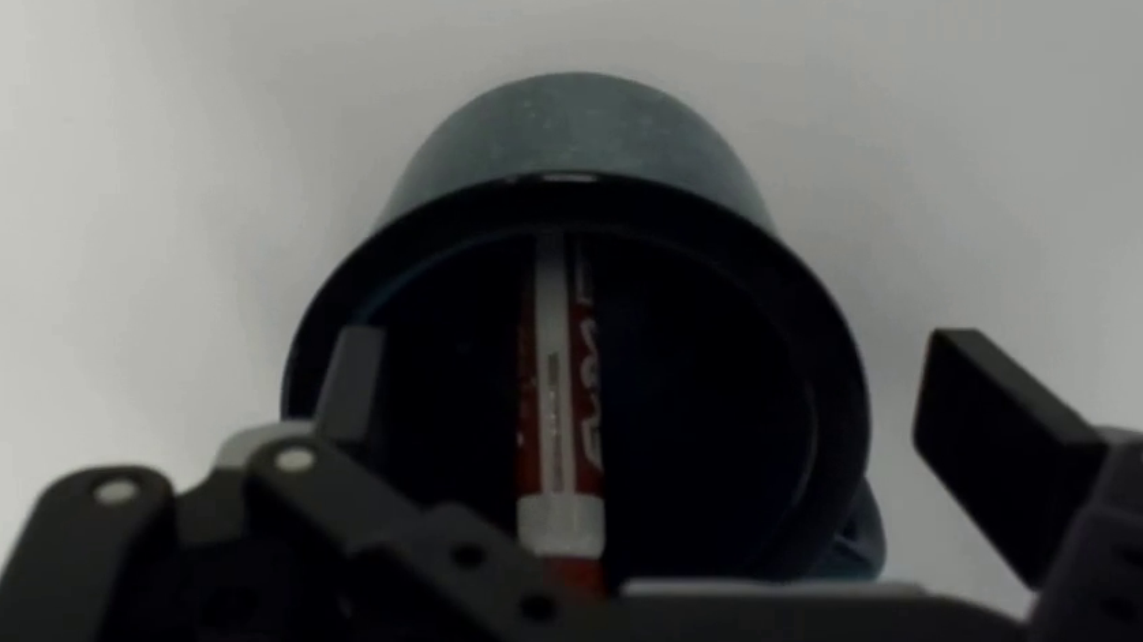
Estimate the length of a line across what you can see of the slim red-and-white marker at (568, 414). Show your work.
Actual size ≈ 1.5 cm
Edges: (518, 414), (599, 414)
Size in pixels = 599 - 518 = 81 px
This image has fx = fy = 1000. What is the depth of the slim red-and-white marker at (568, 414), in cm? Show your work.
Depth = focal length * actual size / size in pixels = 1000 * 1.5 / 81 = 18.5 cm
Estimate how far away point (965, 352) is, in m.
0.146
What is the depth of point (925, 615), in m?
0.093
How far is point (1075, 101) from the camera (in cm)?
22.6
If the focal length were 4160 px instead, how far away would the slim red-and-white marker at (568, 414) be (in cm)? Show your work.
Depth = focal length * actual size / size in pixels = 4160 * 1.5 / 81 = 77.0 cm
